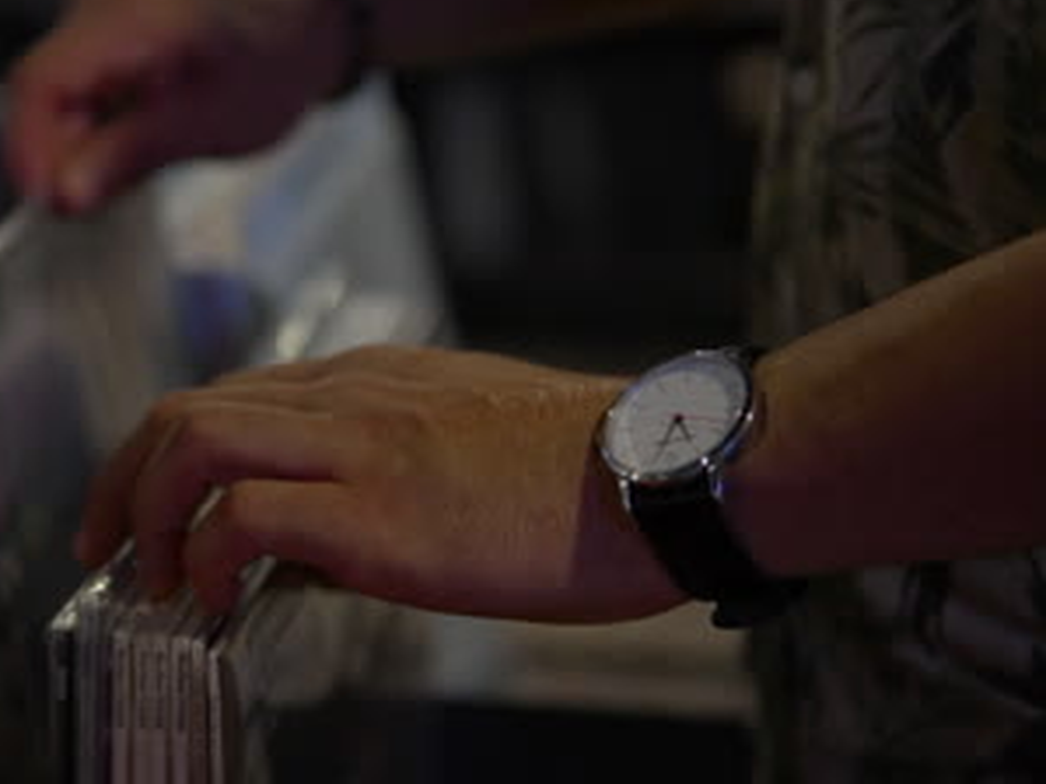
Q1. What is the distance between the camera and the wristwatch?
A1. 704 millimetres.

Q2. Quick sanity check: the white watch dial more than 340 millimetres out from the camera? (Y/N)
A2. Y.

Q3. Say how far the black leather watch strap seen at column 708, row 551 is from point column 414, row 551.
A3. 70 millimetres.

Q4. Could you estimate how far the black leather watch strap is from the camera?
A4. 712 millimetres.

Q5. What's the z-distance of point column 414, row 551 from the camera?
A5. 727 millimetres.

